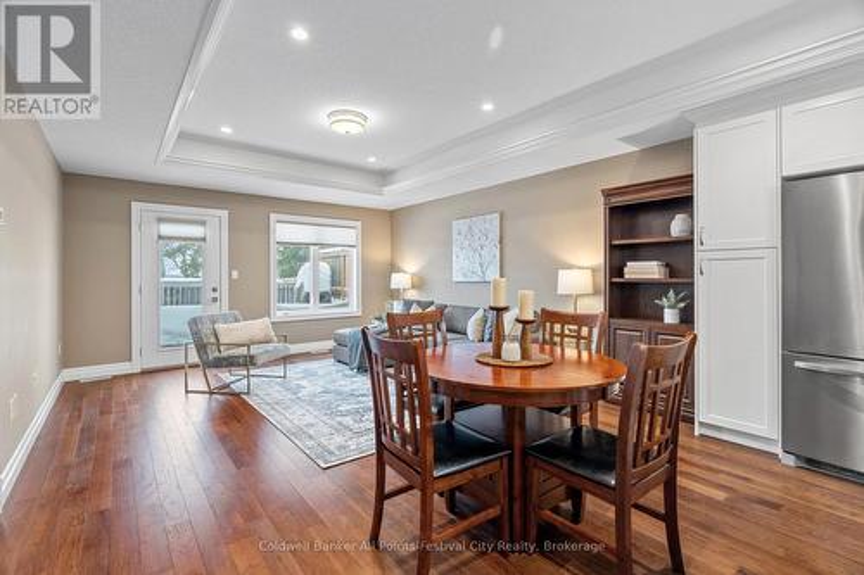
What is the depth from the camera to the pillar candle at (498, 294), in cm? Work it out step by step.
Edges: (499, 277), (499, 307)
Actual size across the view ≈ 16.2 cm
Apparent size = 307 - 277 = 30 px
Focal length ≈ 430 px
Distance = focal length * actual size / apparent size = 430 * 16.2 / 30 = 232.2 cm
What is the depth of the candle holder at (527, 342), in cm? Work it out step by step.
Edges: (526, 319), (526, 360)
Actual size across the view ≈ 21.8 cm
Apparent size = 360 - 319 = 41 px
Distance = focal length * actual size / apparent size = 430 * 21.8 / 41 = 228.6 cm
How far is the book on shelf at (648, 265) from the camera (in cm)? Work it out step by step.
Edges: (625, 265), (666, 264)
Actual size across the view ≈ 37.7 cm
Apparent size = sqrt((666 - 625)^2 + (265 - 264)^2) = 41 px
Distance = focal length * actual size / apparent size = 430 * 37.7 / 41 = 395.4 cm
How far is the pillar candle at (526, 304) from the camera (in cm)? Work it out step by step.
Edges: (526, 289), (526, 319)
Actual size across the view ≈ 15.8 cm
Apparent size = 319 - 289 = 30 px
Distance = focal length * actual size / apparent size = 430 * 15.8 / 30 = 226.5 cm
